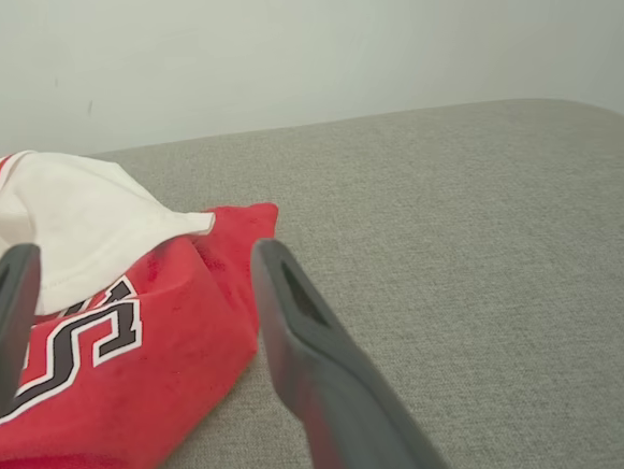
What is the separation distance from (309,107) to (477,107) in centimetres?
18.2

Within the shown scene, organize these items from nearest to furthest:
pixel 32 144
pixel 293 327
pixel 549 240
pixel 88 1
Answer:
pixel 293 327 < pixel 549 240 < pixel 88 1 < pixel 32 144

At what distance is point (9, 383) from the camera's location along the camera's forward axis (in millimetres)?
78

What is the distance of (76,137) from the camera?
595 millimetres

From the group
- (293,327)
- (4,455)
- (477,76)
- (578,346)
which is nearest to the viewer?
(293,327)

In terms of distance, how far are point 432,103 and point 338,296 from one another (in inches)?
17.71

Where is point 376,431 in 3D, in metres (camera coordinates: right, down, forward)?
(0.008, 0.026, 0.073)

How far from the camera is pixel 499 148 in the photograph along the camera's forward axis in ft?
1.366

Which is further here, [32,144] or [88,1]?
[32,144]

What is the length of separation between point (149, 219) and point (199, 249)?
2.6cm

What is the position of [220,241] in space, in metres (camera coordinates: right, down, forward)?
(-0.042, 0.003, 0.252)

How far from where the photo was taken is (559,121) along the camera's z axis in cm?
47.5

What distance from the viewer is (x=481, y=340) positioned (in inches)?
9.78

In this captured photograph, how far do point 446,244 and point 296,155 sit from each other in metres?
0.150

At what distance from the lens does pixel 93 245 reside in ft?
0.732

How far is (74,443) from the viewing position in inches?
6.24

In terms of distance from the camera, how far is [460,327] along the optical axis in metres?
0.254

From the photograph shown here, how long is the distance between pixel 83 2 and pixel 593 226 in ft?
1.643

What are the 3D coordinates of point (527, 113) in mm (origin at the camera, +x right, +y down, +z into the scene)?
(173, -100, 496)

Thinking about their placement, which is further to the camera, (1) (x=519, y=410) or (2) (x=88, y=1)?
(2) (x=88, y=1)

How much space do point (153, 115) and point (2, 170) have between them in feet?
1.263

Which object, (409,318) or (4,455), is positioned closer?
(4,455)

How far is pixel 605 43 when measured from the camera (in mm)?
666
